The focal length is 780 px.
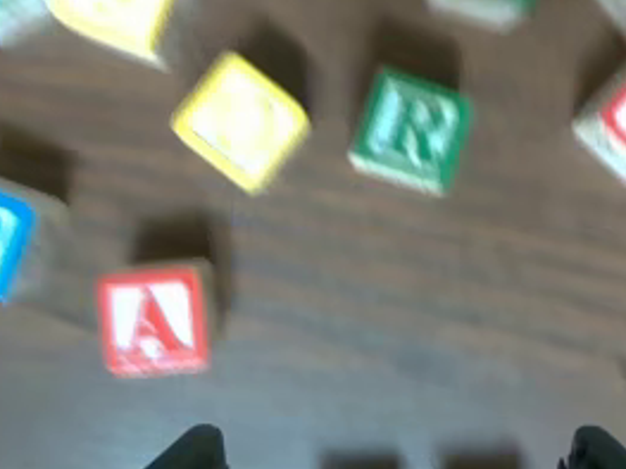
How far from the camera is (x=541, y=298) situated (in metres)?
0.26

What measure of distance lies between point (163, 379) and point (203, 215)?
0.06 metres

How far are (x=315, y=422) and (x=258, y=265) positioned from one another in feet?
0.19

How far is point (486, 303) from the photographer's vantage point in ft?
0.86

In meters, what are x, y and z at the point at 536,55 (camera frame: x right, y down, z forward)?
(0.077, -0.062, 0.258)

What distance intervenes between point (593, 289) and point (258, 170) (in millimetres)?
124

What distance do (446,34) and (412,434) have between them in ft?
0.45

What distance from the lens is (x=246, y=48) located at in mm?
260

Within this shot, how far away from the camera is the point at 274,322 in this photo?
0.873ft

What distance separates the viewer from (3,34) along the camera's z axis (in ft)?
0.84

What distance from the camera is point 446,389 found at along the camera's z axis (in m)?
0.27

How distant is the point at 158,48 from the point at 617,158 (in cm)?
15.0

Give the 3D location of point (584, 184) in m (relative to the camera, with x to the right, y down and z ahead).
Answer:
(0.094, -0.017, 0.260)

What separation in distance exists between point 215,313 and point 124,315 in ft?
0.11

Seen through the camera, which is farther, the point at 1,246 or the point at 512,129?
the point at 512,129

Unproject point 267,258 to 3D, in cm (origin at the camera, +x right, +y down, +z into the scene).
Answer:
(-1.4, 0.8, 26.5)

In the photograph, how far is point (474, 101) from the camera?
0.851 feet

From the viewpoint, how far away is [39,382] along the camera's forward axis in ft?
0.88

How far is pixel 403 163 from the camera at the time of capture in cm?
23.2

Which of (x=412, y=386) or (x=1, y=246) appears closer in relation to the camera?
(x=1, y=246)
